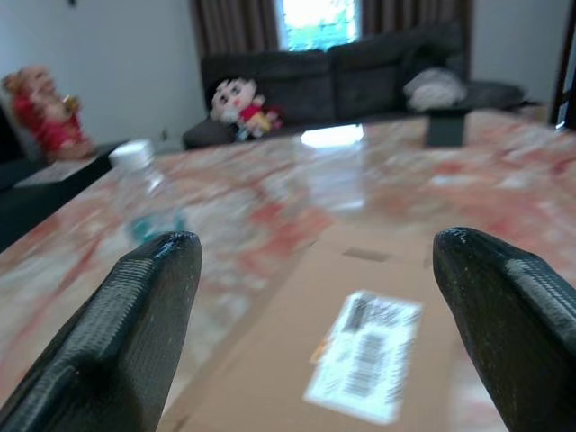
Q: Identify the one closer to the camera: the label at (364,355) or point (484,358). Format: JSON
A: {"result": "point (484,358)"}
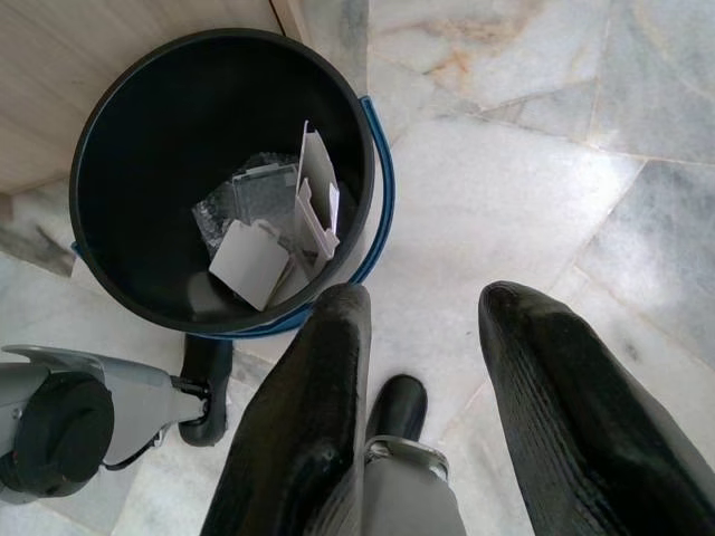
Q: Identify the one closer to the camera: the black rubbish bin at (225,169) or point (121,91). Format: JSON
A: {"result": "point (121,91)"}
